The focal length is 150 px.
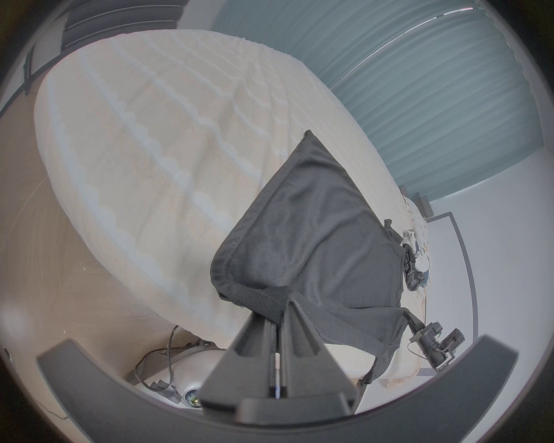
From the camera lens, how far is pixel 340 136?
18.68 inches

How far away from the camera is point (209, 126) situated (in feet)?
0.528

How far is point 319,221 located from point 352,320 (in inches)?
6.99

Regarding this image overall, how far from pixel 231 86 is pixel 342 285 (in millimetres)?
398

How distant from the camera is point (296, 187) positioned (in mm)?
214

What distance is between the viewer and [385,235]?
1.414ft

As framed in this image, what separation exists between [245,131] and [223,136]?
0.042m

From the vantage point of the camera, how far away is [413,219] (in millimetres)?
1061

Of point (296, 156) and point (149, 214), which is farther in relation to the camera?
point (296, 156)

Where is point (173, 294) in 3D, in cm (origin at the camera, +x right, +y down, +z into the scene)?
(-8.8, 6.2, 10.4)

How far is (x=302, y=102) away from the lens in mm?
382

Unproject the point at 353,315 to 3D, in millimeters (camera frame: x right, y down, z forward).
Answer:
(128, 158, 208)

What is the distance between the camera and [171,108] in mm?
135

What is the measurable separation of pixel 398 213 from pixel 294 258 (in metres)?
0.938

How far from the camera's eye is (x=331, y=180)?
0.945 ft

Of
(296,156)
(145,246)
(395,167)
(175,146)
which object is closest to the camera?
(145,246)

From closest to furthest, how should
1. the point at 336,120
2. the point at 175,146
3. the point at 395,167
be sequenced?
the point at 175,146, the point at 336,120, the point at 395,167

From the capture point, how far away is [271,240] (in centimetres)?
16.2

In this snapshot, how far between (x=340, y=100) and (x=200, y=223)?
1.627 meters

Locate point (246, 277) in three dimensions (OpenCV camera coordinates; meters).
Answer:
(-0.028, 0.051, 0.131)

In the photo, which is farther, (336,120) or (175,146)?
(336,120)

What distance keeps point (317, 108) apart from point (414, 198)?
1.890 m

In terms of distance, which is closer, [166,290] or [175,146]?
[166,290]
